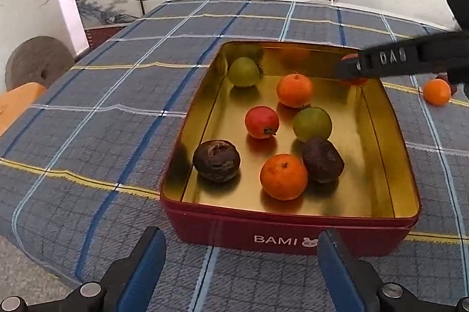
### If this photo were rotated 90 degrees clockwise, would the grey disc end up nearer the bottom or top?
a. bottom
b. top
b.

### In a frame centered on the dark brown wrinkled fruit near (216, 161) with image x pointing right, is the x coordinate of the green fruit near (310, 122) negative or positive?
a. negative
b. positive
b.

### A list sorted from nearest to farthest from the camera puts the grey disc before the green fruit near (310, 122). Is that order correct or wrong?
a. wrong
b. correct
a.

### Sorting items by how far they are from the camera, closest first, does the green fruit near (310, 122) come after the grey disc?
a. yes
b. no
b.

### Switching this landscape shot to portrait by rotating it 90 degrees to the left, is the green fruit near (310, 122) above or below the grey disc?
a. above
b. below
a.

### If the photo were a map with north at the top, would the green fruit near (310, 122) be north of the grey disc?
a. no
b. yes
a.

